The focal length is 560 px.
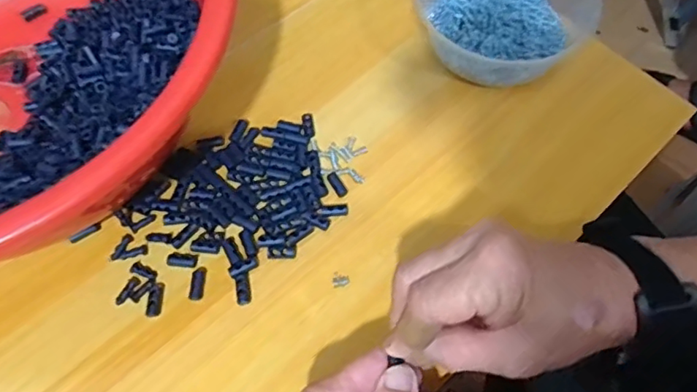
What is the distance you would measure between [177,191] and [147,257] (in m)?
0.049

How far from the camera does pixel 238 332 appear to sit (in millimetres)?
372

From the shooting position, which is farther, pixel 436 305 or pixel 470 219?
pixel 470 219

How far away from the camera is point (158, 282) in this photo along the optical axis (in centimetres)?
38.8

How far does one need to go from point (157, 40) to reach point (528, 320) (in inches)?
12.78

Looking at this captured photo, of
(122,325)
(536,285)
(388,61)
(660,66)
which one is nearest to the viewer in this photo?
(536,285)

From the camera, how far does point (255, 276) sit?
0.385m

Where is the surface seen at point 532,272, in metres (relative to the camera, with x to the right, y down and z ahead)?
(0.089, 0.036, 0.268)

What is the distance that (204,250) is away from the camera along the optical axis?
0.394m

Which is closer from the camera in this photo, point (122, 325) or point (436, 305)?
point (436, 305)

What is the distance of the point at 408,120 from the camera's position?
0.429m

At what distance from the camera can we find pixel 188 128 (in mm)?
432

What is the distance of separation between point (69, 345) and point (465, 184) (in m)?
0.277

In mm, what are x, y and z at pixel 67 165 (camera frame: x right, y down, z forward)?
(-183, -22, 393)

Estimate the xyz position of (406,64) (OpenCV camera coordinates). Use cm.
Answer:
(4.9, -10.9, 45.6)

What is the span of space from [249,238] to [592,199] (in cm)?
24.3

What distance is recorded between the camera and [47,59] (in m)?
0.466

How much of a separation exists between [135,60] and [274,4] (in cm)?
13.4

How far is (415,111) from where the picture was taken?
1.420 feet

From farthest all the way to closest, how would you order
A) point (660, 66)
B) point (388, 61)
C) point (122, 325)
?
point (660, 66) > point (388, 61) > point (122, 325)

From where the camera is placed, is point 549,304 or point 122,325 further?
point 122,325

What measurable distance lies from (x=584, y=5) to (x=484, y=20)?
872 mm

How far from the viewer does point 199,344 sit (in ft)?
1.217
